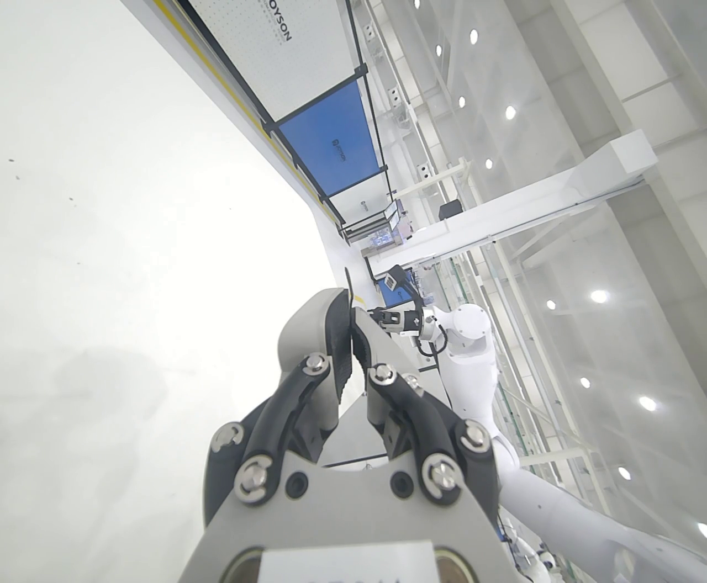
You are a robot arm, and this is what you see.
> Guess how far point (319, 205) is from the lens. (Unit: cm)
291.9 cm.
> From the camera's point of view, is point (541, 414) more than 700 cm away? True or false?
False.
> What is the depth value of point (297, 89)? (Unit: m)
1.732 m.
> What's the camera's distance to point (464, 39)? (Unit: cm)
349.4 cm.
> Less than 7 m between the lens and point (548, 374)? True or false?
True.
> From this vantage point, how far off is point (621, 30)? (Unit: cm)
228.6 cm.
